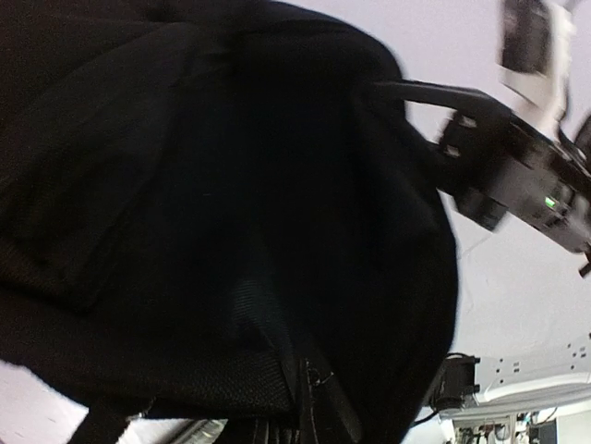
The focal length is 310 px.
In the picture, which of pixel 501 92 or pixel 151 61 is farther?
pixel 501 92

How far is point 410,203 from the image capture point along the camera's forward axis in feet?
0.64

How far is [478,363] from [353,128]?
0.40 metres

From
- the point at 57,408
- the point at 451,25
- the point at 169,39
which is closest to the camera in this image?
the point at 57,408

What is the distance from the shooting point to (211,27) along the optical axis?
0.22m

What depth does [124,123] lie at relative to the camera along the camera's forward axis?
0.17 m

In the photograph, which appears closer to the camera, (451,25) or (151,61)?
(151,61)

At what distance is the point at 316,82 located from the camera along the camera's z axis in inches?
8.64

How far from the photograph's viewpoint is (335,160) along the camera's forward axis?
22.8cm

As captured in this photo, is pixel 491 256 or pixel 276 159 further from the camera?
pixel 491 256

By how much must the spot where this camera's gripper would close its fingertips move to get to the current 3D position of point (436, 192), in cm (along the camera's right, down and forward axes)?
(9.0, -7.9, 10.4)

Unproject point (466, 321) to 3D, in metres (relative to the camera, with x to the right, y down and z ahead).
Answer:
(0.349, 0.192, 0.582)

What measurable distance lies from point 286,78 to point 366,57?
64 mm

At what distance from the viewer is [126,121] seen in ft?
0.56

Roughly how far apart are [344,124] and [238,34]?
5.06 inches

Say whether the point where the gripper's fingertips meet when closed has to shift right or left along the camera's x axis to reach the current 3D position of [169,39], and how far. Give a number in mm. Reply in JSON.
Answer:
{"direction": "left", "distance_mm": 106}

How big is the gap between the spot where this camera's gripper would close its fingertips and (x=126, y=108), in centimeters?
19.3

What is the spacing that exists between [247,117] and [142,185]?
4.11 inches

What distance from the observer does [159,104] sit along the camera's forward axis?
193 millimetres

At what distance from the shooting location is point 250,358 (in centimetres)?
8.6

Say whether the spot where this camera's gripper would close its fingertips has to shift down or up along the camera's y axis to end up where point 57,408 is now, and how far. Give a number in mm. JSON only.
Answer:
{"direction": "down", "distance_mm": 66}

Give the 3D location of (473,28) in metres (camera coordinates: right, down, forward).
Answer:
(0.277, -0.330, 0.380)

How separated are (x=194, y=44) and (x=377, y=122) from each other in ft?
0.53

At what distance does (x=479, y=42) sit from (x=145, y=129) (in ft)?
1.64

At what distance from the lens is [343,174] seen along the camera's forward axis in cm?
22.7

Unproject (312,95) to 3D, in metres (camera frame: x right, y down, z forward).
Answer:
(0.007, -0.104, 0.224)

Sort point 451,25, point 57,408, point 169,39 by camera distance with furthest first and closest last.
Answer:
point 451,25, point 169,39, point 57,408
